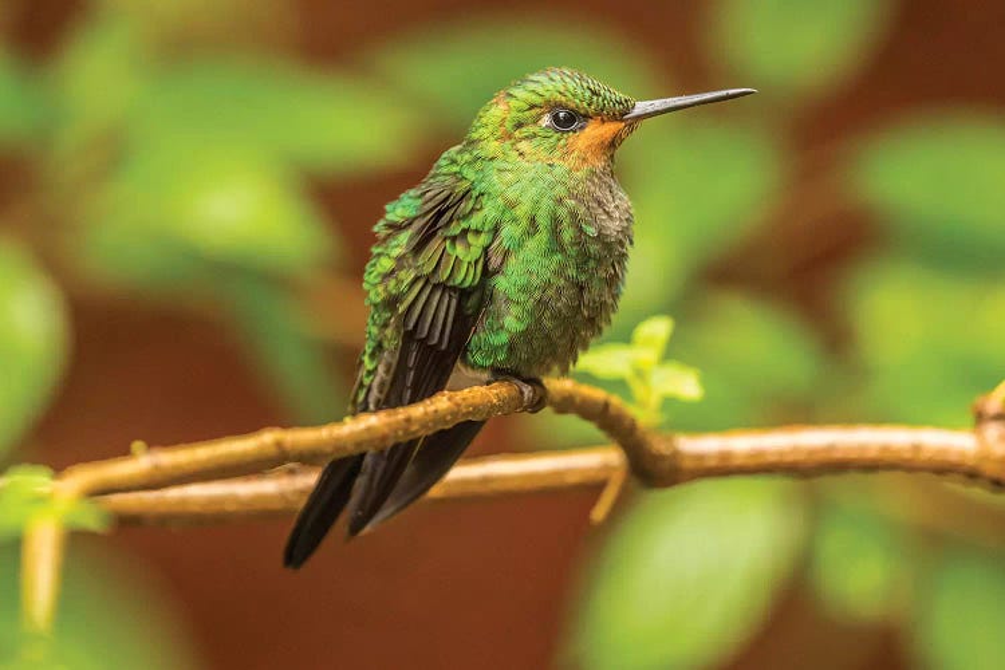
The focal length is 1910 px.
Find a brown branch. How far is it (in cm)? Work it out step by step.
Position in the image: (304, 479)
Edges: (103, 507), (622, 462)
Span in the image = √((622 - 103)² + (507 - 462)²) = 521 px
Physical span ≈ 8.4 cm
Distance from the camera = focal length × physical span / span in the image = 1910 × 8.4 / 521 = 30.8 cm
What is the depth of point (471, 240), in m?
0.29
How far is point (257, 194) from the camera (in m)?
0.45
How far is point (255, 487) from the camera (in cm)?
30.7
